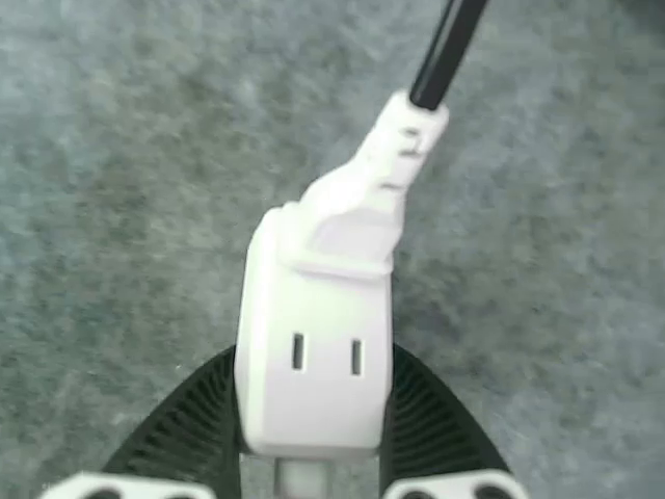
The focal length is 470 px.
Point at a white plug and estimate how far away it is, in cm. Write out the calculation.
Location: (315, 330)
Edges: (247, 255), (390, 285)
Apparent size = √((390 − 247)² + (285 − 255)²) = 146 px
True size ≈ 3.4 cm
Depth = focal length × true size / apparent size = 470 × 3.4 / 146 = 10.9 cm
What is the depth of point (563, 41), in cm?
11.3
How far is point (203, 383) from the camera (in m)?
0.096
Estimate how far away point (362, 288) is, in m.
0.104
